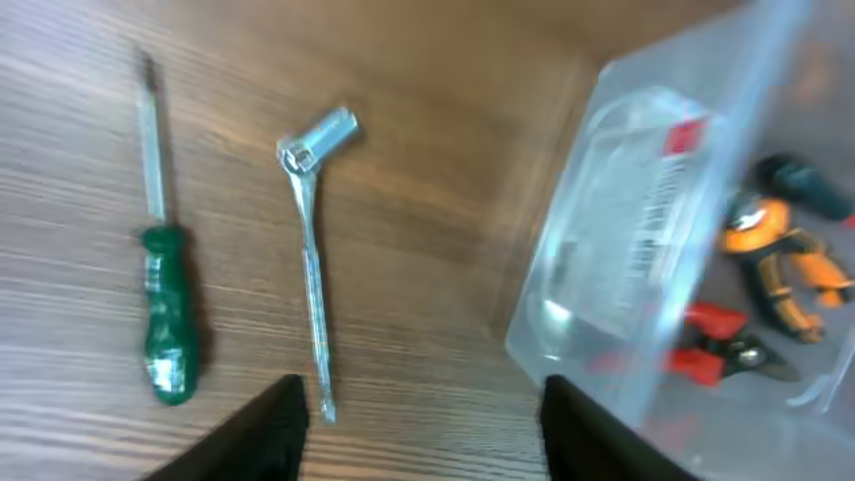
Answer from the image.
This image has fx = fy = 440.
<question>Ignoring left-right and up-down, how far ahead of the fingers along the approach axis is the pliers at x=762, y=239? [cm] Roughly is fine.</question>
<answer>15 cm</answer>
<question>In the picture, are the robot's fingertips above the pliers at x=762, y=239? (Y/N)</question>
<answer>N</answer>
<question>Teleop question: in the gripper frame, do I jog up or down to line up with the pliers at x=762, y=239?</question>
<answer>down</answer>
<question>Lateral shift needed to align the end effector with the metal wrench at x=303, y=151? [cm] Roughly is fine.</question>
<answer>left: 5 cm</answer>
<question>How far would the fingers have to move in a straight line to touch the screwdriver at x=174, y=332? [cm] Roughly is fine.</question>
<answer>12 cm</answer>
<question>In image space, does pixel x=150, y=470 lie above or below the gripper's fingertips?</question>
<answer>below</answer>
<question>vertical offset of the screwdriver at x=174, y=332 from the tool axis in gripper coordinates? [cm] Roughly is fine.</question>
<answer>down: 3 cm</answer>
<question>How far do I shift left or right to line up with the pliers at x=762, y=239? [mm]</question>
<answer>right: 195 mm</answer>
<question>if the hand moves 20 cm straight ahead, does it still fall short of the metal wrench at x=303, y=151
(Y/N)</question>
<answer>N</answer>
